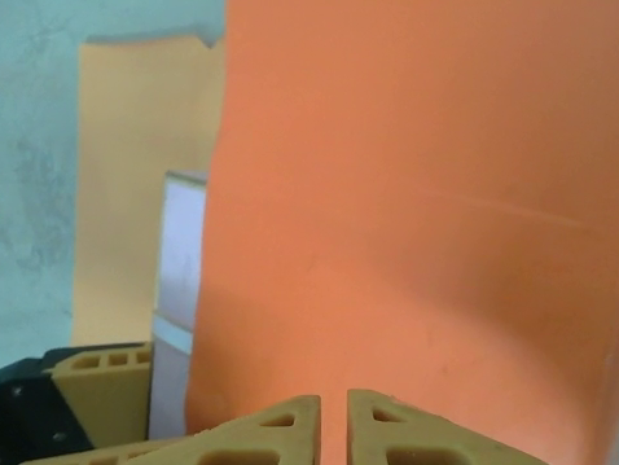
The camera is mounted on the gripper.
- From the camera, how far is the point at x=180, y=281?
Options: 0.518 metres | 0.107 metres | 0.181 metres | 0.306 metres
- 0.181 metres
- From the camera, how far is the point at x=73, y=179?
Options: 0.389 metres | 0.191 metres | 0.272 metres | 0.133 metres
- 0.389 metres
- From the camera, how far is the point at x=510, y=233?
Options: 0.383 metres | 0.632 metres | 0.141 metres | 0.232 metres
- 0.141 metres
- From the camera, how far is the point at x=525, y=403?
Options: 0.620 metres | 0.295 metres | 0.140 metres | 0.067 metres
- 0.140 metres
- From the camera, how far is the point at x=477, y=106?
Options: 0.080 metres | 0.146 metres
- 0.146 metres
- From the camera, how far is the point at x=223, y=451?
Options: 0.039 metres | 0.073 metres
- 0.073 metres
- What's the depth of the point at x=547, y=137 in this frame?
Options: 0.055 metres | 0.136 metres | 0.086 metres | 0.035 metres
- 0.136 metres
